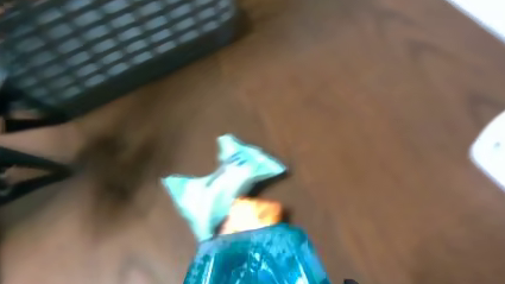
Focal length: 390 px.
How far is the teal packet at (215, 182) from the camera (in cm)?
46.7
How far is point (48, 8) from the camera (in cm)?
41.5
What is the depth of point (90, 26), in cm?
45.5
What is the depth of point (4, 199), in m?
0.374
